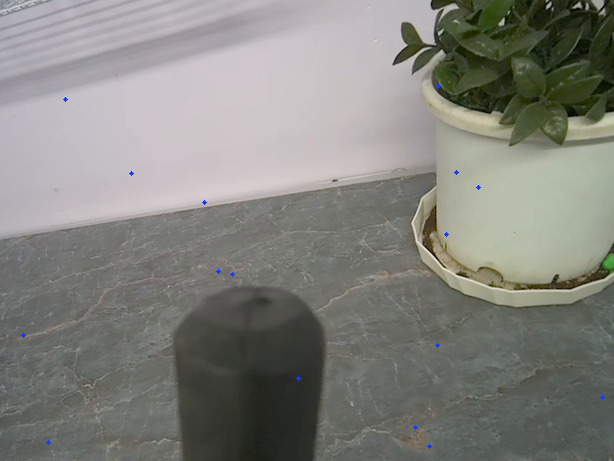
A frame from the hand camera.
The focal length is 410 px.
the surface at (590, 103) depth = 11 inches.
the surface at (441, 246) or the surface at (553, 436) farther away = The surface at (441, 246).
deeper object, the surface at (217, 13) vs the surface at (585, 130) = The surface at (217, 13).
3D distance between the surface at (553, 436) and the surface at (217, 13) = 18 inches.
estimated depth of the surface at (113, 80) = 19 inches.
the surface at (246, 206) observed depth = 21 inches.
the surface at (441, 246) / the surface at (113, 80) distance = 16 inches.
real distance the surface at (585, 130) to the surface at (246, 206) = 14 inches.
